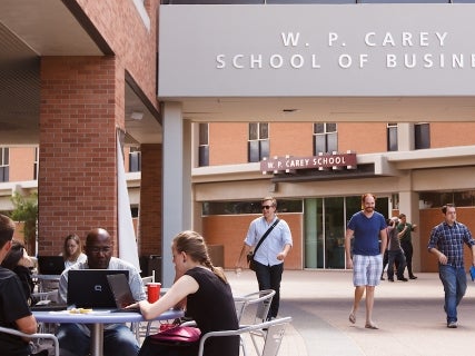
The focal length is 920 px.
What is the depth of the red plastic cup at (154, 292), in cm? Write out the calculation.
Opposite edges: (152, 282), (152, 303)
Physical size ≈ 14.5 cm
Size in pixels = 303 − 282 = 21 px
Depth = focal length × physical size ÷ size in pixels = 920 × 14.5 ÷ 21 = 635.2 cm
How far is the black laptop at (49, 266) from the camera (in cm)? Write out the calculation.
Opposite edges: (37, 265), (64, 265)
Physical size ≈ 32.3 cm
Size in pixels = 64 − 37 = 27 px
Depth = focal length × physical size ÷ size in pixels = 920 × 32.3 ÷ 27 = 1100.6 cm
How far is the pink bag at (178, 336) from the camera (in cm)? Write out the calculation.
Opposite edges: (150, 336), (200, 336)
Physical size ≈ 31.9 cm
Size in pixels = 200 − 150 = 50 px
Depth = focal length × physical size ÷ size in pixels = 920 × 31.9 ÷ 50 = 587.0 cm
